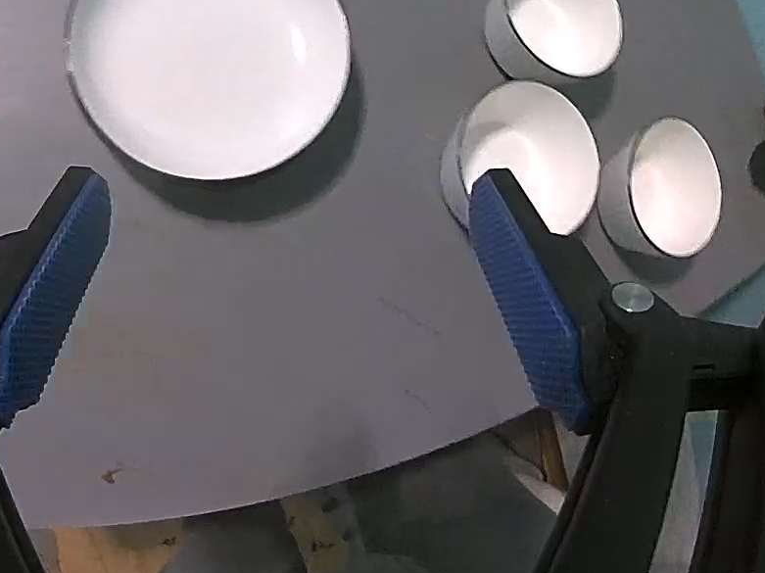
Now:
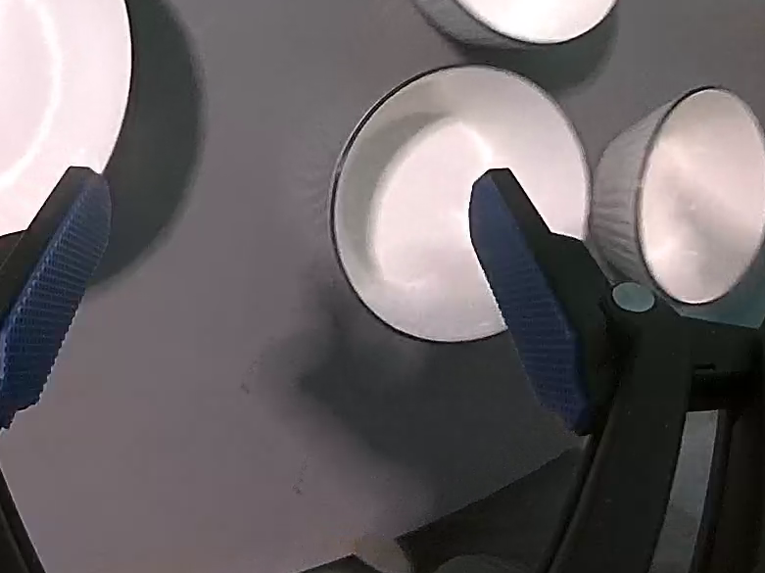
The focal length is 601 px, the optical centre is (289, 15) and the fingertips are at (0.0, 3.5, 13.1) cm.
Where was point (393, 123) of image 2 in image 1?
[478, 124]
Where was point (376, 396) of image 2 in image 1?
[441, 337]
